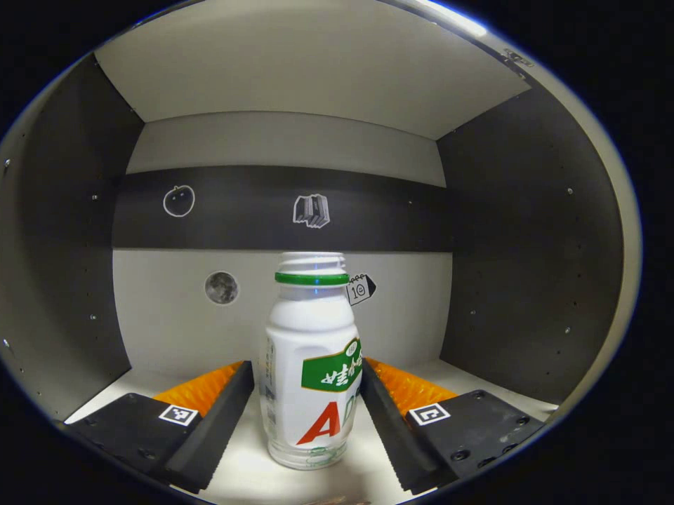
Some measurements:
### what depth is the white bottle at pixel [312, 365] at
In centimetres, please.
Judging by eye, the white bottle at pixel [312, 365] is 9.6 cm from the camera.

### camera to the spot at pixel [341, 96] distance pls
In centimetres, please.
Judging by eye, the spot at pixel [341, 96] is 23.9 cm from the camera.

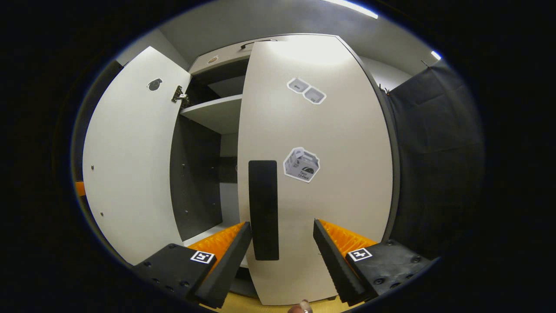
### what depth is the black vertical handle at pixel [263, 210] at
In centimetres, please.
Judging by eye, the black vertical handle at pixel [263, 210] is 16.6 cm from the camera.

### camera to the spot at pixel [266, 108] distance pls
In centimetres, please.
Judging by eye, the spot at pixel [266, 108] is 18.4 cm from the camera.

